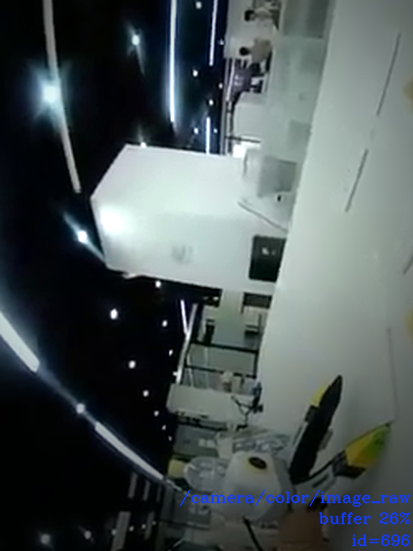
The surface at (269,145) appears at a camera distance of four feet.
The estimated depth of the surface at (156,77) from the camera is fifteen feet.
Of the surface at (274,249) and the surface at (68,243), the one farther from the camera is the surface at (68,243).
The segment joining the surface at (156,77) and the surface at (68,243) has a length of ten feet.
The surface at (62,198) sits ten feet from the camera.
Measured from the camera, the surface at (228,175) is twelve feet away.
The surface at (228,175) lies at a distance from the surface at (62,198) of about six feet.
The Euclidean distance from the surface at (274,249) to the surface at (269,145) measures six feet.
